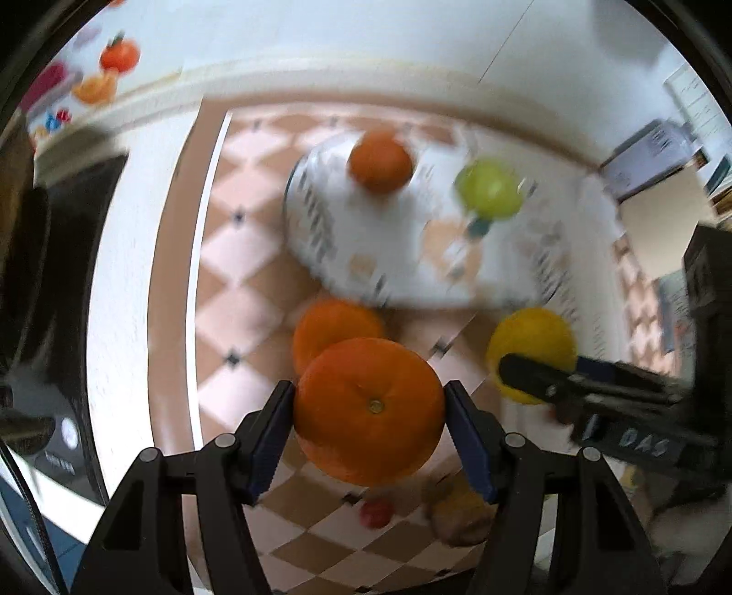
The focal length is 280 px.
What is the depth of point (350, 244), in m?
0.222
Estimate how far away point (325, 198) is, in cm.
22.4
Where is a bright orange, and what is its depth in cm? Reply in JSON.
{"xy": [331, 321], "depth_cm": 17.0}
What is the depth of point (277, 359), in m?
0.204
